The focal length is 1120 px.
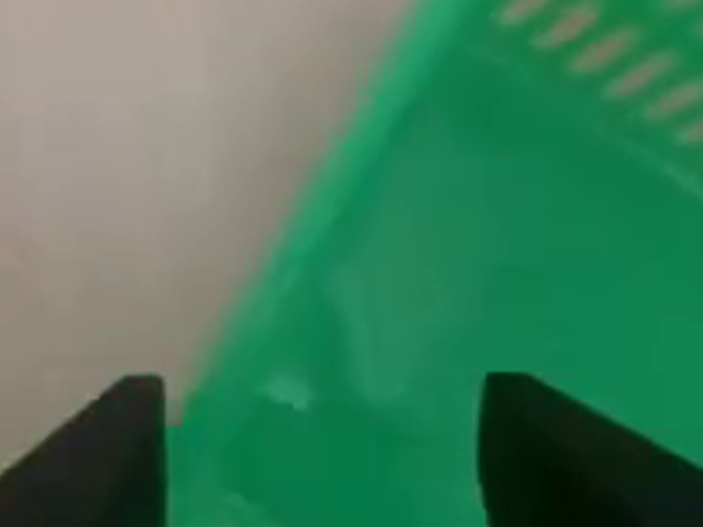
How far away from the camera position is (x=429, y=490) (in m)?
0.171

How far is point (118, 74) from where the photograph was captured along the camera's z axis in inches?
6.53

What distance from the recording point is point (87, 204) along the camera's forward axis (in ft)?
0.535

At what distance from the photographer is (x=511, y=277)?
178mm

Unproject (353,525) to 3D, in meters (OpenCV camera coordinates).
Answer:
(0.000, 0.039, 0.168)

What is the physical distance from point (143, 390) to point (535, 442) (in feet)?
0.114

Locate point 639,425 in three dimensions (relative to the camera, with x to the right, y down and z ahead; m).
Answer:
(0.044, 0.025, 0.183)

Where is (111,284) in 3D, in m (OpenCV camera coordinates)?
(-0.036, 0.003, 0.163)

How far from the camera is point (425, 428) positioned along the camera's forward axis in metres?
0.171

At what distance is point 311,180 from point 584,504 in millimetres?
95

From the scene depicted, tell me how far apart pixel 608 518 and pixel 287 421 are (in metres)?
0.089

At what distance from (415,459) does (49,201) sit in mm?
67

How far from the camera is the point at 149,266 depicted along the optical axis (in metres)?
0.165

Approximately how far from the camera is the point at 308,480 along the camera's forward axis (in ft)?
0.547

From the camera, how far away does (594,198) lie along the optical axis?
0.183 metres

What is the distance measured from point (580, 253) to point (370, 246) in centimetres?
3.5

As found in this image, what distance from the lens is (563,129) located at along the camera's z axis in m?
0.182
